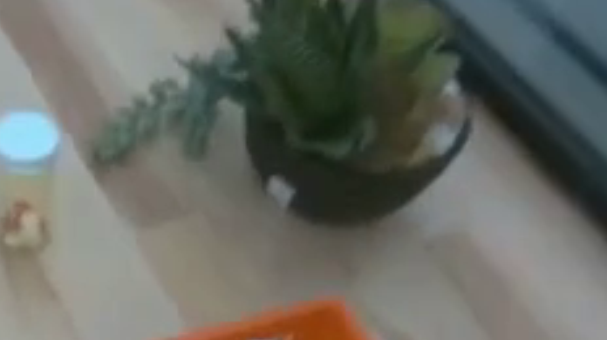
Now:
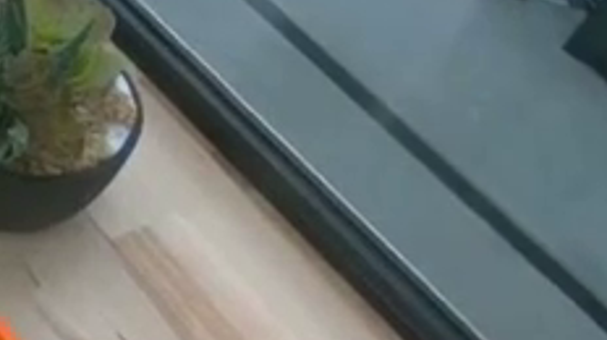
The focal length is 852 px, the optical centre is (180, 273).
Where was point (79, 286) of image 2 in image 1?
[394, 280]
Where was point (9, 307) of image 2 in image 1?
[335, 294]
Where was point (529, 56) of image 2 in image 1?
out of view
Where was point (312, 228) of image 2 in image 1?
out of view
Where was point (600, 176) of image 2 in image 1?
out of view
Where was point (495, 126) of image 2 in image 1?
out of view
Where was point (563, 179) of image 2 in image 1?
out of view
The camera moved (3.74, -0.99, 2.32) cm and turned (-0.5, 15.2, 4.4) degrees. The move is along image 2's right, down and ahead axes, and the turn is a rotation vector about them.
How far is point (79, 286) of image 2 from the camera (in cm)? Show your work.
Match in image 1: (394, 280)
Lens distortion: small
Corrected for the turn = (394, 280) rotated by (0.5, -15.2, -4.4) degrees = (163, 265)
Parallax in x = 163 - 79 = 84 px
Pixels from centre = 163 - 180 = -17 px
Depth = (focal length · move right - pixels from centre · move ahead) / parallax = (852 · 3.74 - (-17) · 2.32) / 84 = (3186.48 - (-39.44)) / 84 = 3225.92 / 84 = 38.4 cm
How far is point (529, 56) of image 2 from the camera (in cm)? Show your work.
Match in image 1: out of view, so can't triangulate
Depth by eye ≈ 251.1 cm
